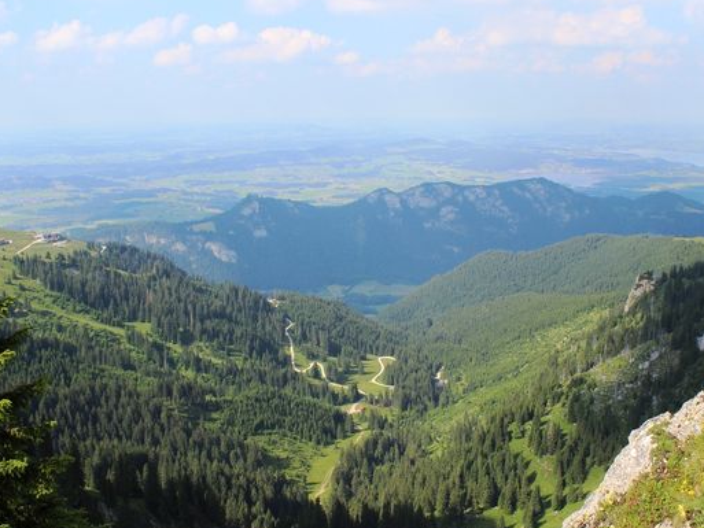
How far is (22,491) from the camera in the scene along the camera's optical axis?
20.8 m

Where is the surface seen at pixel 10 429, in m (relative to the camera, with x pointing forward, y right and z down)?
(20.26, -11.24, 5.47)

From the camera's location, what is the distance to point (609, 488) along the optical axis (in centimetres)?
3317

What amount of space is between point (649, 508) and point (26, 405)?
86.6ft

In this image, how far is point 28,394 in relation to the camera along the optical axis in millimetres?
21971

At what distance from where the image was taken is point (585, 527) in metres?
30.6

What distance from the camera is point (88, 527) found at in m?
22.3

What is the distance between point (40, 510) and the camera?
70.5ft

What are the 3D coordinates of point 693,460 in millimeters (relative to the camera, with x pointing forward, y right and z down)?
(28934, 15897, 9146)

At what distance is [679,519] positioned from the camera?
26.1 metres

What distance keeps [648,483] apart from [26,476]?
2684cm

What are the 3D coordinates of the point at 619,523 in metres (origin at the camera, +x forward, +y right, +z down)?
(28.69, 12.37, 12.01)

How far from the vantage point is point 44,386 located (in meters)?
22.8

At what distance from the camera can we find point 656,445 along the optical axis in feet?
103

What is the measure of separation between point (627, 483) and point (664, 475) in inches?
108

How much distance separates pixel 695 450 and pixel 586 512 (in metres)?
6.44
